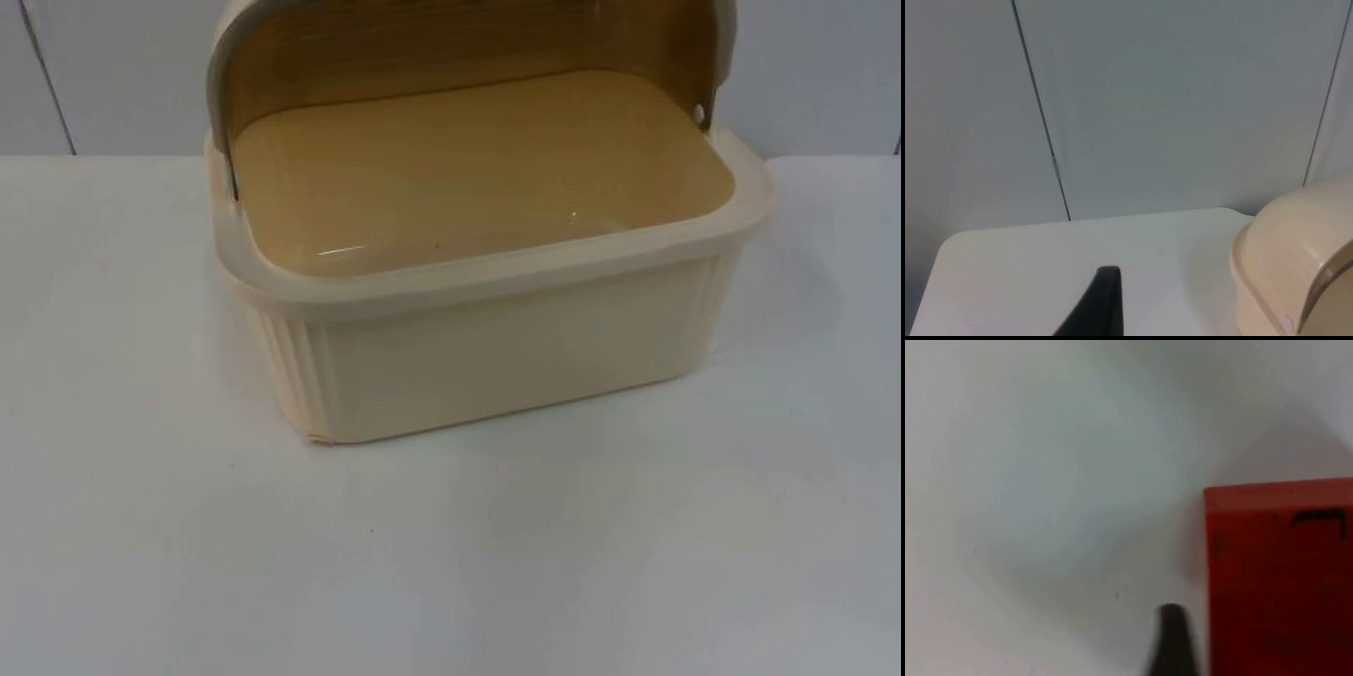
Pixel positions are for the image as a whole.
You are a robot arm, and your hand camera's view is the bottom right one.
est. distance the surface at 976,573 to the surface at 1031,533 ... 2.7 centimeters
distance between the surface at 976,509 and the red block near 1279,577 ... 10.8 centimeters
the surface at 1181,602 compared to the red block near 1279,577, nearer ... the red block near 1279,577
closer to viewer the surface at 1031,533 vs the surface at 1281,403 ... the surface at 1281,403
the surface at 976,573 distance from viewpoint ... 15.7 centimeters
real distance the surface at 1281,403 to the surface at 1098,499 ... 6.5 centimeters
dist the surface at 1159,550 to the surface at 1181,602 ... 1.9 centimeters
